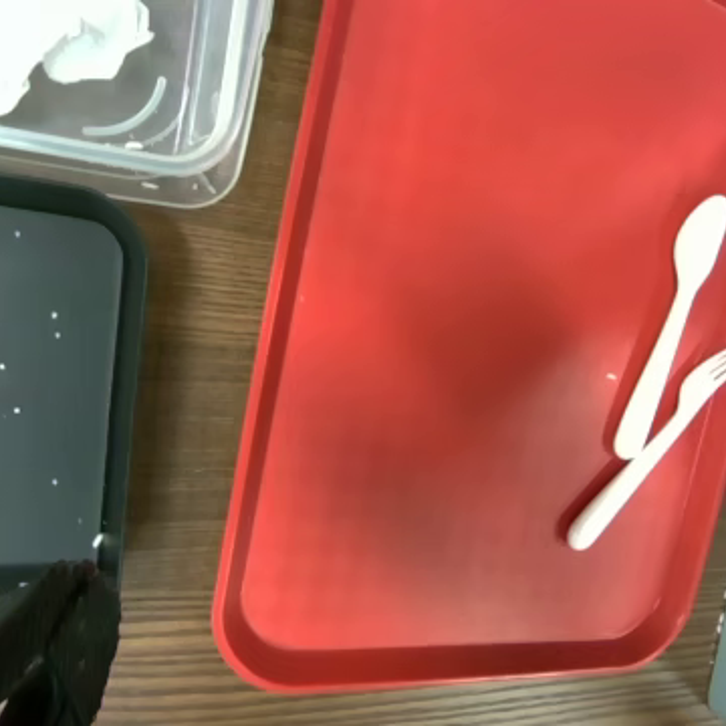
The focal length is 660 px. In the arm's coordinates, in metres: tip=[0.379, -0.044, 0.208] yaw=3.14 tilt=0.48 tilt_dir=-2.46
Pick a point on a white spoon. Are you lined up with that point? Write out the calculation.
White spoon: pixel (698, 243)
Spot straight below the gripper: (244, 368)
Gap right in the picture ≈ 0.255 m
Gap up in the picture ≈ 0.060 m
Picture right, in the arm's axes = (cos(yaw), sin(yaw)) = (cos(3.14), sin(3.14)) = (-1.000, 0.002)
Picture up, in the arm's axes = (-sin(yaw), cos(yaw)) = (-0.002, -1.000)
Move = gap right × picture right + gap up × picture up = 0.255 × (-1.000, 0.002) + 0.060 × (-0.002, -1.000) = (-0.255, -0.059) m
Goal = tip + move = (0.379, -0.044) + (-0.255, -0.059) = (0.124, -0.103) m
Length of the move = √((-0.255)² + (-0.059)²) = 0.262 m
Lined up (within 0.02 m)? 0.262 ≥ 0.02, so no
